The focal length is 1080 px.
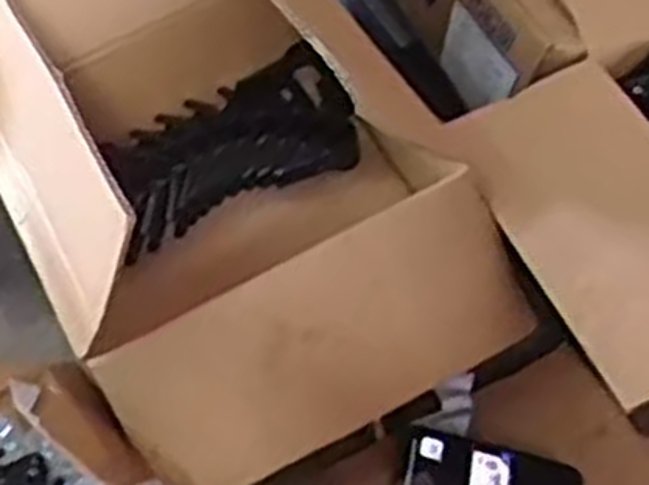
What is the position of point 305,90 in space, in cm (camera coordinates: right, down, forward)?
(-1.8, -14.1, 99.7)

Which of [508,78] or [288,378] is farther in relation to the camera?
[508,78]

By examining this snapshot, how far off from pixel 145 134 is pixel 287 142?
0.13 m

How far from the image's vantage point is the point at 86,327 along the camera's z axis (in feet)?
2.45

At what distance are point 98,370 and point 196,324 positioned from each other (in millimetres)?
76

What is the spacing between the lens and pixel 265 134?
968mm

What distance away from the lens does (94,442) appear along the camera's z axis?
0.73 meters

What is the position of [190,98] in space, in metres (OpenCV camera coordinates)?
(-0.126, -0.135, 1.003)

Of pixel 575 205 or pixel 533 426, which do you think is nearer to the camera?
pixel 575 205

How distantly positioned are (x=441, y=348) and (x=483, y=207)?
4.19 inches

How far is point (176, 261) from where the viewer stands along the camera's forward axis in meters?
0.93

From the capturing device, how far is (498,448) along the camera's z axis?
881 mm

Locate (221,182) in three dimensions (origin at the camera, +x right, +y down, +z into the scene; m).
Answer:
(-0.091, -0.053, 0.953)

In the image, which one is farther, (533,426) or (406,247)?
(533,426)

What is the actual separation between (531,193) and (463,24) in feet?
0.82

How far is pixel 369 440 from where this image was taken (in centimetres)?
86.4

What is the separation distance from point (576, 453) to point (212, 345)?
327 millimetres

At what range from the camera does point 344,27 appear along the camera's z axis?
82.3 cm

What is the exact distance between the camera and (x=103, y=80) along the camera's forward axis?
3.172ft

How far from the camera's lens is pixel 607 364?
2.331 feet

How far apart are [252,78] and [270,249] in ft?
0.56
